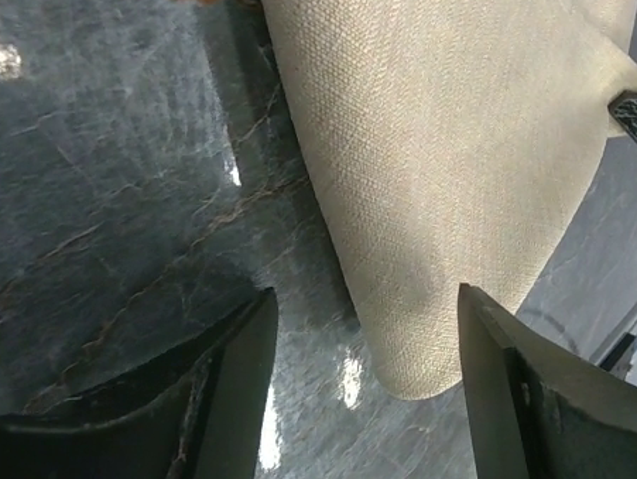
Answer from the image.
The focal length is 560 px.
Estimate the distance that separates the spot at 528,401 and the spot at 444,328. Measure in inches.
3.4 in
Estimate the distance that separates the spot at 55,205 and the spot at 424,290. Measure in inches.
3.9 in
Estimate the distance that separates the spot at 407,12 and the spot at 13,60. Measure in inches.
3.4 in
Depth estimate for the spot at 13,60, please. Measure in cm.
It's 9.4 cm away.
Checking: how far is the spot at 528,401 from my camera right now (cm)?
It's about 8.2 cm away.
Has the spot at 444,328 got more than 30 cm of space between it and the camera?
No.
